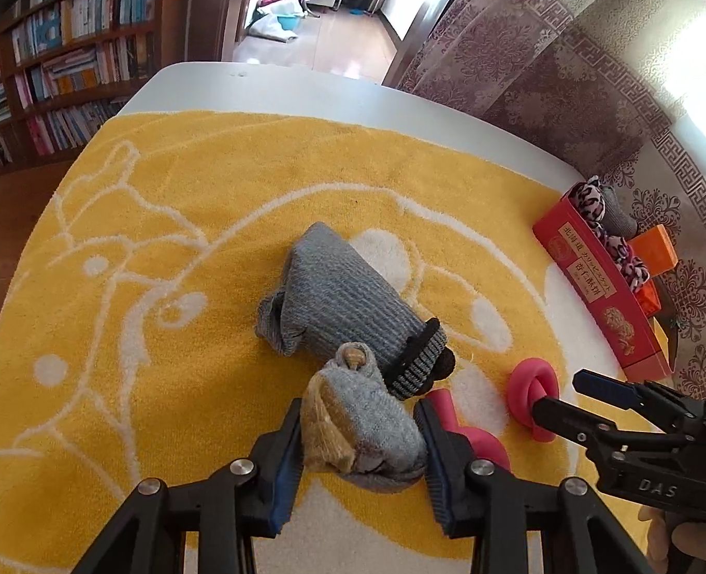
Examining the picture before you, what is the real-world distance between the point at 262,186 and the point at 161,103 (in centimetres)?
19.4

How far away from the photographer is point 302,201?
0.756ft

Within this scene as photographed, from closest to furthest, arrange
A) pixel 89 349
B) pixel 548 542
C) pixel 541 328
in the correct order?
pixel 548 542, pixel 89 349, pixel 541 328

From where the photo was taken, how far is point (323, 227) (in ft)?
0.571

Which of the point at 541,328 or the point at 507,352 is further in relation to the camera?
the point at 541,328

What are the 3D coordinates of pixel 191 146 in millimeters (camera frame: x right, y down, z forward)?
(-138, -124, 230)

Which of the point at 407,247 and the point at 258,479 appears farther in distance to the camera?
the point at 407,247

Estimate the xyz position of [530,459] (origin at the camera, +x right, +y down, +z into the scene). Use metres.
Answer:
(0.127, 0.120, 0.177)

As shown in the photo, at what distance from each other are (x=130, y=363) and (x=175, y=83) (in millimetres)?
348

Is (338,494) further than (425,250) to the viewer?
No

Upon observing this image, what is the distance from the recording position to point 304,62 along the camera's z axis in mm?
1800

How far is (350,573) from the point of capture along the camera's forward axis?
4.54 inches

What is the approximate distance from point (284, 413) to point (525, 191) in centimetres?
38.0

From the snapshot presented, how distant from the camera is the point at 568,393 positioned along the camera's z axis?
217 millimetres

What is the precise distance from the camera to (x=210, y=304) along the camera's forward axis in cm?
17.1

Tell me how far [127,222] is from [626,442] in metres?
0.323

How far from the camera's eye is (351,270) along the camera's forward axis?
0.152 metres

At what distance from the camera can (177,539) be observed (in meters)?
0.055

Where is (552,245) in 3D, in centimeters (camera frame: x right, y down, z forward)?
(21.6, -5.1, 29.9)

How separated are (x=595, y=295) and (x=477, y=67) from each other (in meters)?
0.353

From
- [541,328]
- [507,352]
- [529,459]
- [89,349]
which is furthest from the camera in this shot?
[541,328]

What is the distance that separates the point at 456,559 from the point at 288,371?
0.153 meters

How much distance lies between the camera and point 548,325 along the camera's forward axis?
248 mm
